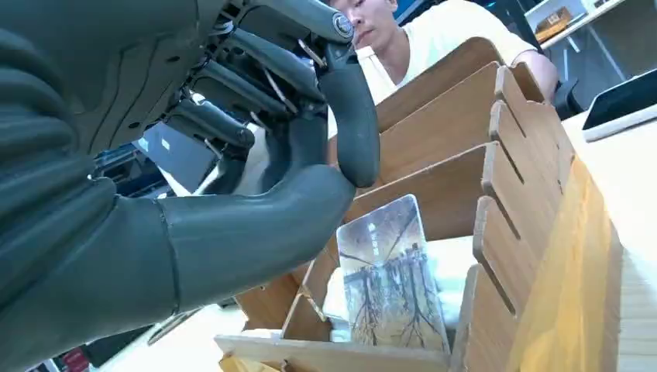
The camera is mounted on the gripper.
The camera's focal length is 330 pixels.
The image puts the surface at <168, 136> at a depth of 649 mm.
The straight-line distance between the surface at <425, 191> and the surface at <386, 133> is 62 mm.
From the lens, the surface at <386, 133> is about 211 mm away.
Of the surface at <404, 188> and the surface at <470, 322>, the one in front from the camera's view is the surface at <470, 322>.
The direct distance between the surface at <404, 188> and the surface at <168, 136> works out to 613 mm.
In this image, the depth of the surface at <425, 191> is roughly 162 mm.
